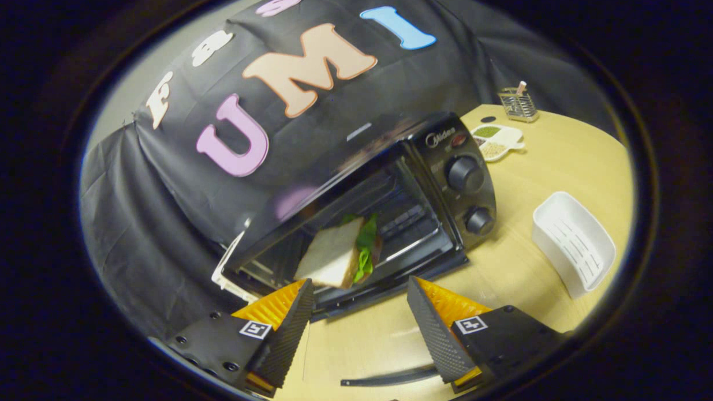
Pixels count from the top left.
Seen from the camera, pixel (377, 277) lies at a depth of 9.2 in.
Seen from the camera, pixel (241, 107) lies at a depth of 19.4 in.
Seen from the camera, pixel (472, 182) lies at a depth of 5.7 in.
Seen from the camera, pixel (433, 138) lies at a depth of 5.3 in.
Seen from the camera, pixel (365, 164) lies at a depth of 5.5 in.
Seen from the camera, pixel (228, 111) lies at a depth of 19.3 in.
